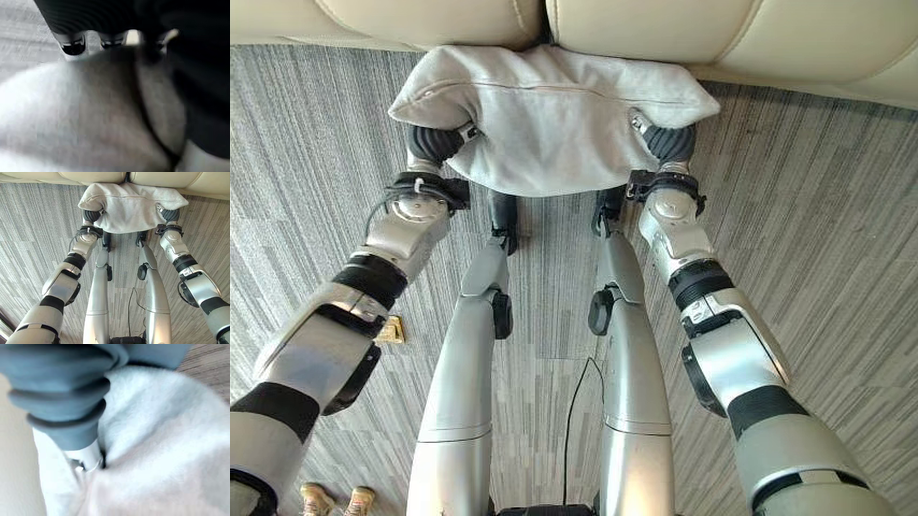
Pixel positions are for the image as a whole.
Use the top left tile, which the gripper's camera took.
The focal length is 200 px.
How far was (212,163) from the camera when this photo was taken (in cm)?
7.0

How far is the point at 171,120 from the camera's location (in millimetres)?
88

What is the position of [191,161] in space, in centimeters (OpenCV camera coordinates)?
(3.1, 3.1, 7.7)

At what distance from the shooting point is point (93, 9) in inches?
2.71

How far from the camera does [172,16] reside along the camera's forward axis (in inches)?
1.97

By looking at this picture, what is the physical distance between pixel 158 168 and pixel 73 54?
0.071m

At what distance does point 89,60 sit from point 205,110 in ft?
0.220

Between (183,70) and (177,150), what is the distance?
0.050 m

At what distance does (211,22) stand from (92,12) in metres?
0.039

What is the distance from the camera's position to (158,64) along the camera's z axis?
0.092 m

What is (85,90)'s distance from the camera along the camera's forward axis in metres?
0.102

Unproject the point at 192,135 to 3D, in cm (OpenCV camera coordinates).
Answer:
(2.7, 1.7, 6.7)

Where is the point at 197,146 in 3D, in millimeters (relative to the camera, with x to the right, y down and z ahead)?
(30, 22, 69)

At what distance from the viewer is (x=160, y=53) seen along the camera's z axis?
0.304 ft

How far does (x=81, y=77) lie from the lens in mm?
106

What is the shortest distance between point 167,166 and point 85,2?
0.075m

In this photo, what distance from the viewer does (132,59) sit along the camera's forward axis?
0.343 feet
